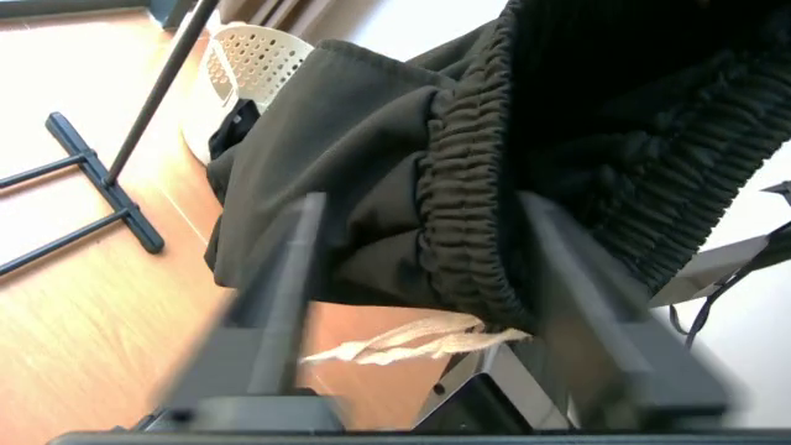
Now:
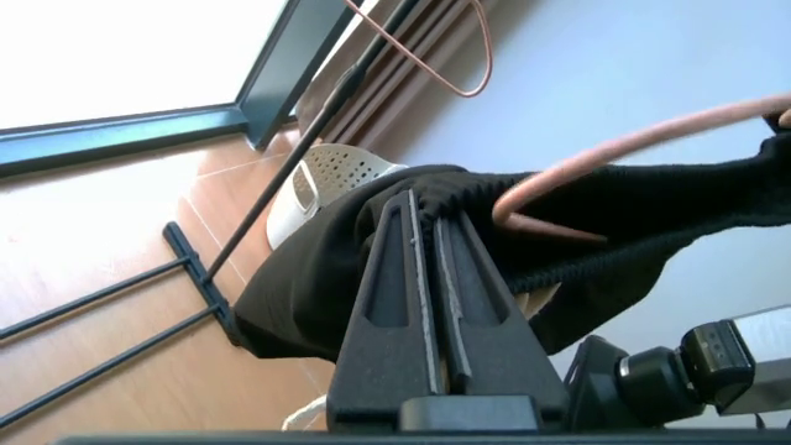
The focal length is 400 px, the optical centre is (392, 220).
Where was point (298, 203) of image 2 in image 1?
[218, 97]
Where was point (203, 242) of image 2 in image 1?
[100, 139]
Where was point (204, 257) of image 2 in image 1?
[103, 156]
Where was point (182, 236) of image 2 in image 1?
[72, 130]
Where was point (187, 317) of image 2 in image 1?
[90, 222]
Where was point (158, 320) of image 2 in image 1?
[52, 226]
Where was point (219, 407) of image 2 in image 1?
[137, 317]
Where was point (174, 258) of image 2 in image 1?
[65, 156]
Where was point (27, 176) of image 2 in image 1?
out of view
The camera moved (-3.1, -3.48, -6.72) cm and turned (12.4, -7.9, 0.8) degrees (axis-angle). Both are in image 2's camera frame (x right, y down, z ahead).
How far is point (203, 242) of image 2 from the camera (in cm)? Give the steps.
Same point in image 1: (100, 139)
Lens distortion: small
Corrected for the turn = (100, 139) rotated by (-12.4, 7.9, -0.8) degrees = (181, 233)
Shift in x = 181 − 203 = -22 px
Pixels from centre = 181 − 392 = -211 px
Depth = (focal length × move right − pixels from centre × move ahead) / shift = (400 × (-3.1) − (-211) × (-6.72)) / (-22) = (-1240 − 1417.92) / (-22) = -2657.92 / (-22) = 120.8 cm
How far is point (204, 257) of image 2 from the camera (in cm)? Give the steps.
Same point in image 1: (103, 156)
Lens distortion: small
Corrected for the turn = (103, 156) rotated by (-12.4, 7.9, -0.8) degrees = (182, 248)
Shift in x = 182 − 204 = -22 px
Pixels from centre = 182 − 392 = -210 px
Depth = (focal length × move right − pixels from centre × move ahead) / shift = (400 × (-3.1) − (-210) × (-6.72)) / (-22) = (-1240 − 1411.2) / (-22) = -2651.2 / (-22) = 120.5 cm
